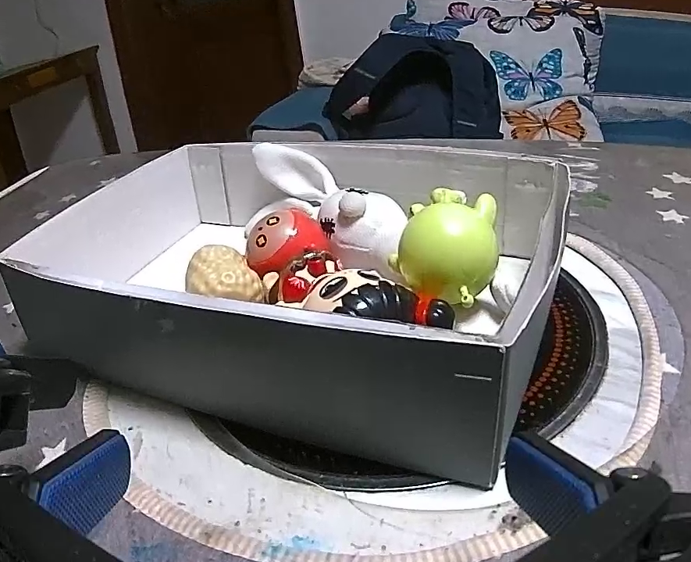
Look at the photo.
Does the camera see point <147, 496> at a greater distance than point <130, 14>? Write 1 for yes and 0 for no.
0

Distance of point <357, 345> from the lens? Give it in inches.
Roughly 7.9 inches

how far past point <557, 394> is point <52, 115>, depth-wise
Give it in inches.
Roughly 88.5 inches

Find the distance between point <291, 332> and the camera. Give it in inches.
Roughly 8.3 inches

